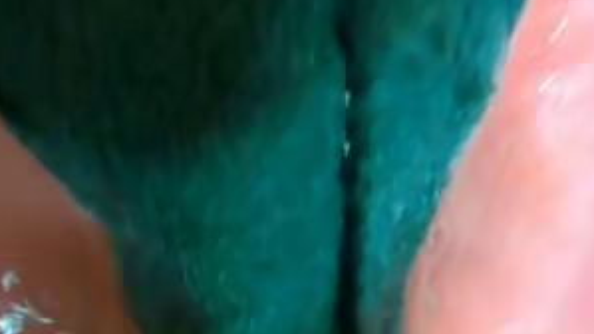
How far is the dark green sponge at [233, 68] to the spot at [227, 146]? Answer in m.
0.008m
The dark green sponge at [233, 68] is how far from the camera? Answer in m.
0.061m
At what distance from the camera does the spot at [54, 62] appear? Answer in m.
0.062m
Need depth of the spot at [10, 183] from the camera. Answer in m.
0.070m
